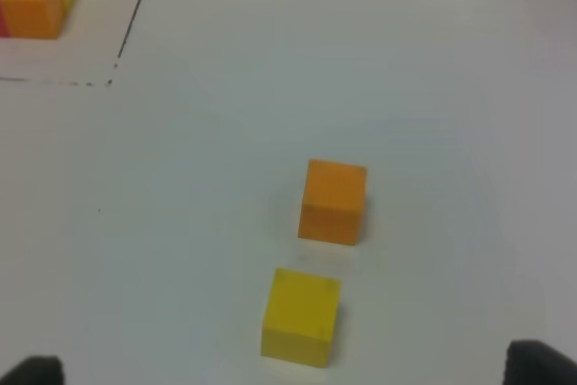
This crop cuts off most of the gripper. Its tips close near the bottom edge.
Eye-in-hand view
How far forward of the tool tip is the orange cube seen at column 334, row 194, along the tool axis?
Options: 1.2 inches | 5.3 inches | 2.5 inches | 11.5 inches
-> 11.5 inches
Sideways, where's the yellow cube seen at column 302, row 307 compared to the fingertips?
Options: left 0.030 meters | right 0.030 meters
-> right 0.030 meters
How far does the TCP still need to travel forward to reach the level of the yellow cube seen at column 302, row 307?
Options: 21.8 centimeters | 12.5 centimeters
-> 21.8 centimeters
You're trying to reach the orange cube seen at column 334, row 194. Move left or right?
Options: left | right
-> right
